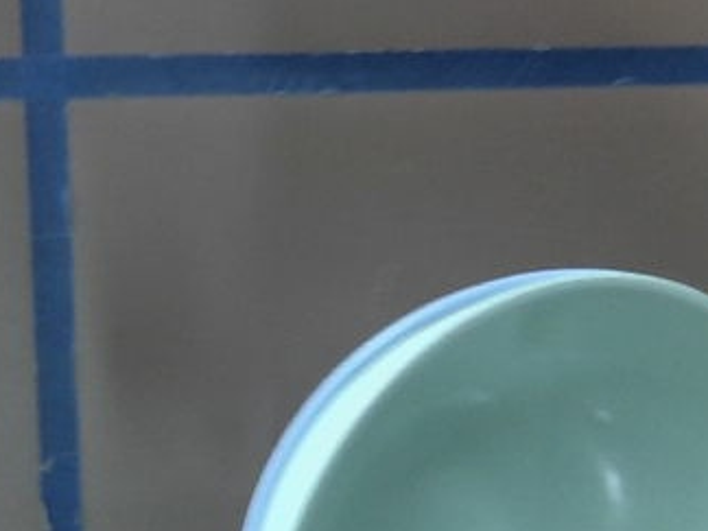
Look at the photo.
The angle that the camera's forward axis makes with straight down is 10 deg.
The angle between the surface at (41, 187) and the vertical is 90 deg.
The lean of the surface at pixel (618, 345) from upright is 34 deg.
